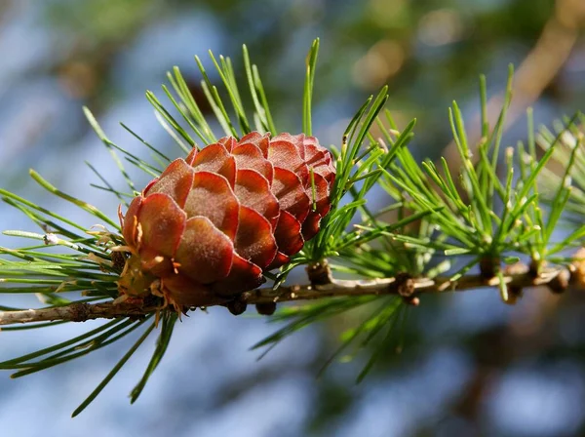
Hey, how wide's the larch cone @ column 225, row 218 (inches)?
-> 0.7 inches
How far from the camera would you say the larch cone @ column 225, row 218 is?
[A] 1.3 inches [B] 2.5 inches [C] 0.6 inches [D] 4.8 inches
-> [D]
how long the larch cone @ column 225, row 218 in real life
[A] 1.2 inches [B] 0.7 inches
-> [A]
